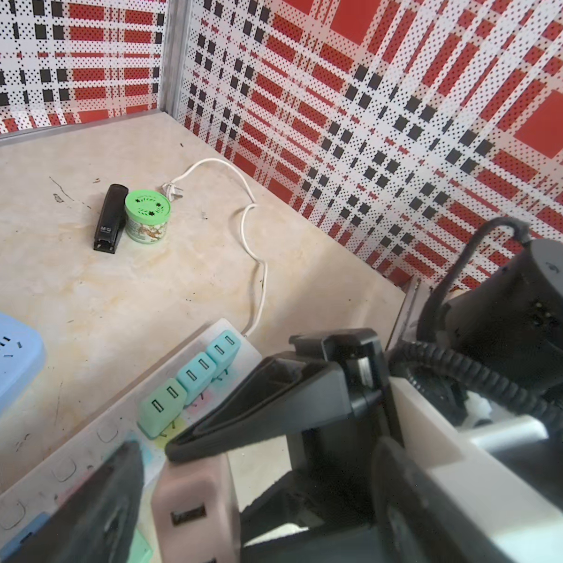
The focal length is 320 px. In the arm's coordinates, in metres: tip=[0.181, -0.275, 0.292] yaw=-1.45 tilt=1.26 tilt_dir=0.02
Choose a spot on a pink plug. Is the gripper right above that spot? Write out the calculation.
Pink plug: pixel (190, 507)
Going straight down, the gripper lands at: (228, 489)
Offset right in the image: about -0.013 m
Offset up in the image: about -0.005 m
Image right, in the arm's axes = (cos(yaw), sin(yaw)) = (cos(-1.45), sin(-1.45)) = (0.121, -0.993)
Image up, in the arm's axes = (-sin(yaw), cos(yaw)) = (0.993, 0.121)
Move = offset right * image right + offset up * image up = -0.013 * (0.121, -0.993) + (-0.005) * (0.993, 0.121) = (-0.007, 0.012) m
Goal = tip + move = (0.181, -0.275) + (-0.007, 0.012) = (0.174, -0.263) m
Length of the move = sqrt((-0.007)^2 + 0.012^2) = 0.014 m
Lined up (within 0.02 m)? 0.014 < 0.02, so yes
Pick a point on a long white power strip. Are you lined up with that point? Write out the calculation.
Long white power strip: pixel (88, 444)
Going straight down, the gripper lands at: (228, 489)
Offset right in the image: about -0.083 m
Offset up in the image: about 0.078 m
Image right, in the arm's axes = (cos(yaw), sin(yaw)) = (cos(-1.45), sin(-1.45)) = (0.121, -0.993)
Image up, in the arm's axes = (-sin(yaw), cos(yaw)) = (0.993, 0.121)
Move = offset right * image right + offset up * image up = -0.083 * (0.121, -0.993) + 0.078 * (0.993, 0.121) = (0.067, 0.092) m
Goal = tip + move = (0.181, -0.275) + (0.067, 0.092) = (0.248, -0.183) m
Length of the move = sqrt(0.067^2 + 0.092^2) = 0.114 m
Lined up (within 0.02 m)? 0.114 >= 0.02, so no
